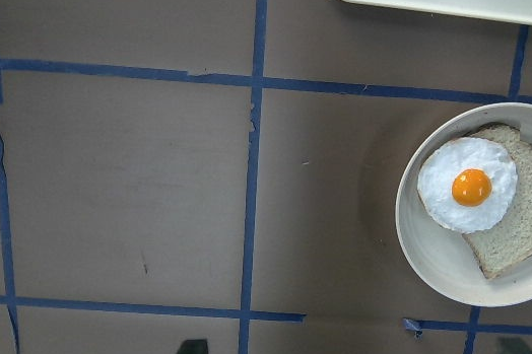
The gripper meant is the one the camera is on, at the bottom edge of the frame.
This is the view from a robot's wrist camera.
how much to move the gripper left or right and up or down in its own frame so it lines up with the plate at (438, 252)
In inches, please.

5 right / 2 down

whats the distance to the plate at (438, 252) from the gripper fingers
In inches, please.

13

